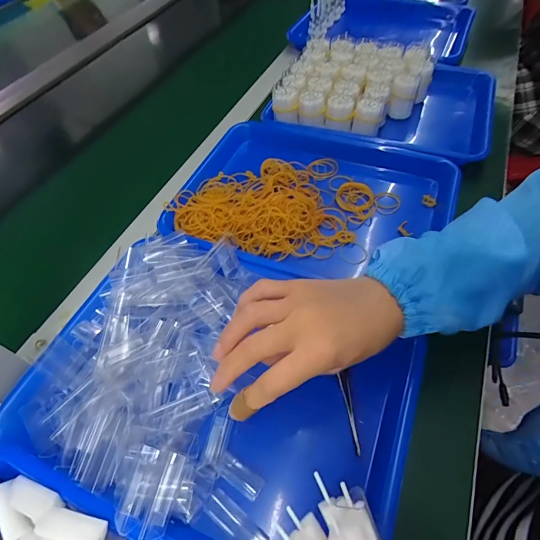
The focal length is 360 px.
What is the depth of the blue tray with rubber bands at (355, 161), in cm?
48.5
